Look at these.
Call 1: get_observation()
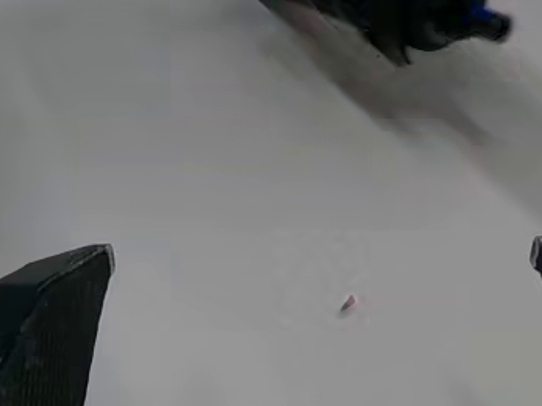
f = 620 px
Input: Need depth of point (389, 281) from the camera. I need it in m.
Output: 0.248 meters
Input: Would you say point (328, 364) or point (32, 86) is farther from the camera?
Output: Point (32, 86)
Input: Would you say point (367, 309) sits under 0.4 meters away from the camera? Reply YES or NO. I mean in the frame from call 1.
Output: YES
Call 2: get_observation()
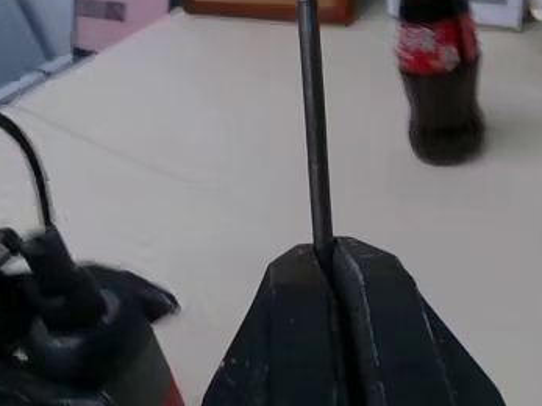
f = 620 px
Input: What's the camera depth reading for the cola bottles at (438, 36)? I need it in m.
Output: 0.431 meters
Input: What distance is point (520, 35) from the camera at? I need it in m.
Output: 0.631 meters
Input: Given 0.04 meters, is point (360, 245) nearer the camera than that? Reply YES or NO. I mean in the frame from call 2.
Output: NO
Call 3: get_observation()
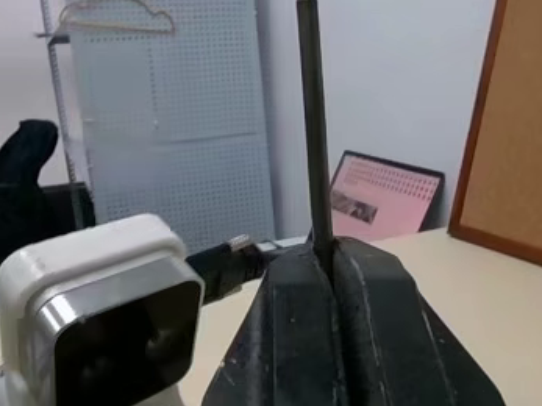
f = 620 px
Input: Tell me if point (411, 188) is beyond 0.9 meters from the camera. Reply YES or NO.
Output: YES
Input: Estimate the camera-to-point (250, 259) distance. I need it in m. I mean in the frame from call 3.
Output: 0.207 meters
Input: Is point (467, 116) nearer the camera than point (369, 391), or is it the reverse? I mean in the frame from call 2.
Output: Point (369, 391)
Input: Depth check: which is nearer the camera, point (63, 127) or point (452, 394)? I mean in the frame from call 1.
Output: Point (452, 394)
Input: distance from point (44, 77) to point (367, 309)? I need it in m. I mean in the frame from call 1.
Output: 0.204 meters
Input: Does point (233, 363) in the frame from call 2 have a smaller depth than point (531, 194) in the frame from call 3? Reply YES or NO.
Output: YES
